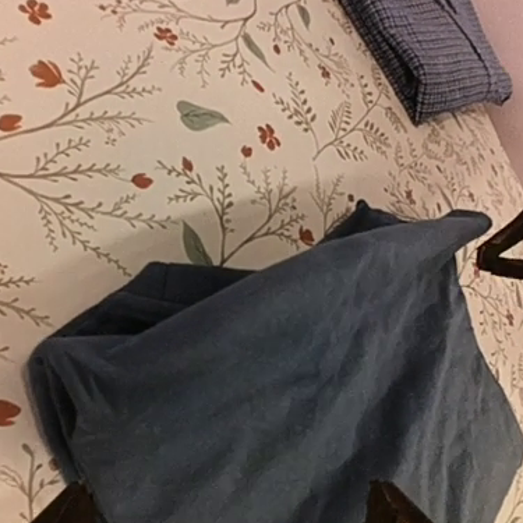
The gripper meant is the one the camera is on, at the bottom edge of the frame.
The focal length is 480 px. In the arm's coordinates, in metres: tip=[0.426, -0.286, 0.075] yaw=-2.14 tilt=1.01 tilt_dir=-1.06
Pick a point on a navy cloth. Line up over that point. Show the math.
Navy cloth: at (229, 409)
Going straight down, the gripper lands at: (123, 488)
Gap right in the image ≈ 0.038 m
Gap up in the image ≈ 0.028 m
Image right, in the arm's axes = (cos(yaw), sin(yaw)) = (cos(-2.14), sin(-2.14)) = (-0.539, -0.842)
Image up, in the arm's axes = (-sin(yaw), cos(yaw)) = (0.842, -0.539)
Move = gap right · image right + gap up · image up = 0.038 · (-0.539, -0.842) + 0.028 · (0.842, -0.539) = (0.003, -0.047) m
New position = tip + move = (0.426, -0.286) + (0.003, -0.047) = (0.429, -0.333) m
Distance to move = √(0.003² + (-0.047)²) = 0.047 m
Lined up already (within 0.02 m)? 0.047 ≥ 0.02, so no
